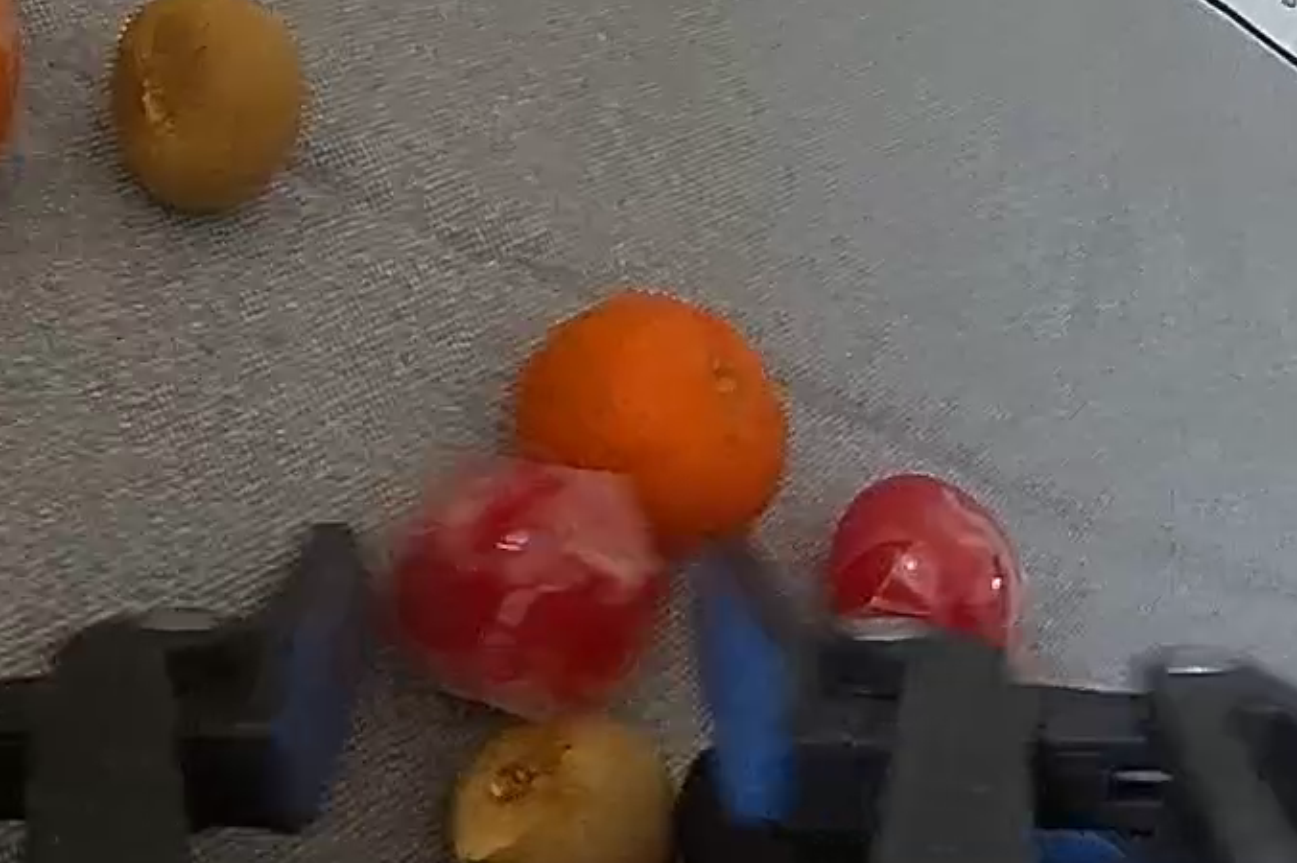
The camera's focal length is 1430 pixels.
### If the image is covered over from the bottom upward, is the small brown fruit seen at <210, 69> hidden before the red fruit seen at <530, 580>?
No.

### If the robot clears objects from right to left in the image, which does it pick first, the red fruit seen at <530, 580> or the small brown fruit seen at <210, 69>?
The red fruit.

### Would pushing the small brown fruit seen at <210, 69> away from the red fruit seen at <530, 580> send it rightward in this image?
No.

